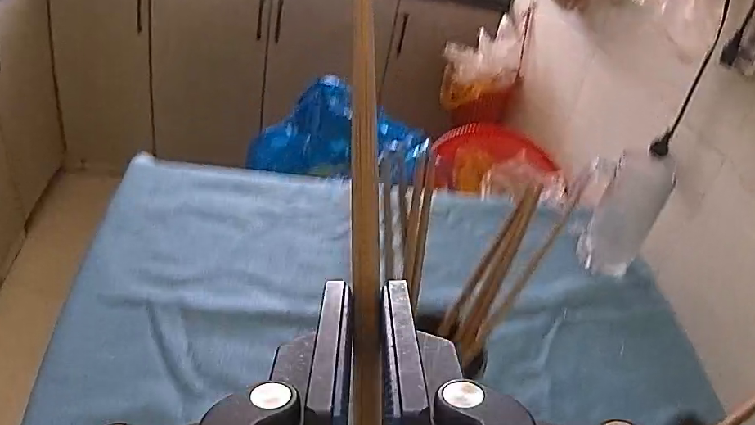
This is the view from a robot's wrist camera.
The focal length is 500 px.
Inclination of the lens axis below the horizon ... 38 degrees
